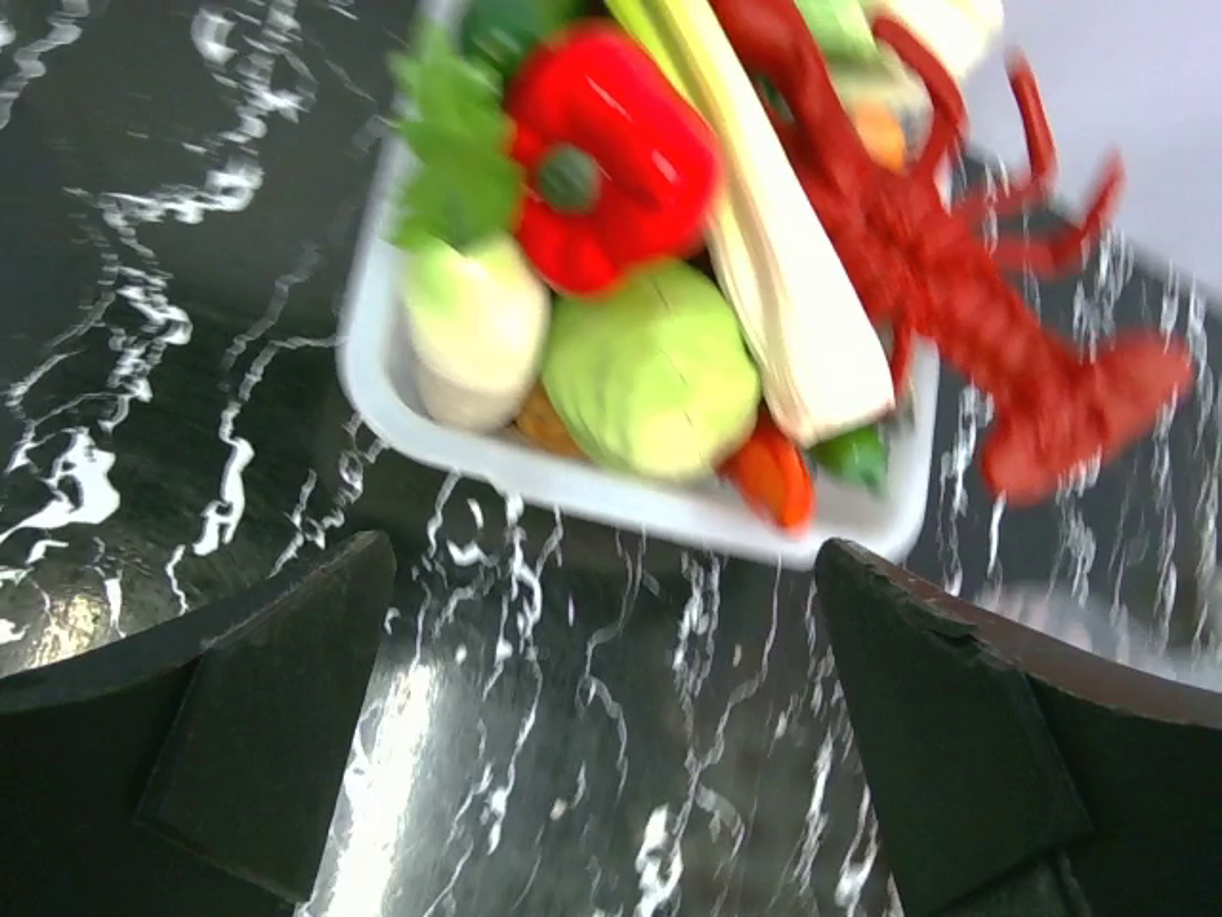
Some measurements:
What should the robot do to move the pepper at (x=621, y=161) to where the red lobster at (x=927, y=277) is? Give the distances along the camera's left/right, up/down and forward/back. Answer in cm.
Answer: 13 centimeters right, 1 centimeter down and 9 centimeters forward
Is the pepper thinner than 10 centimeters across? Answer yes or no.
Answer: Yes
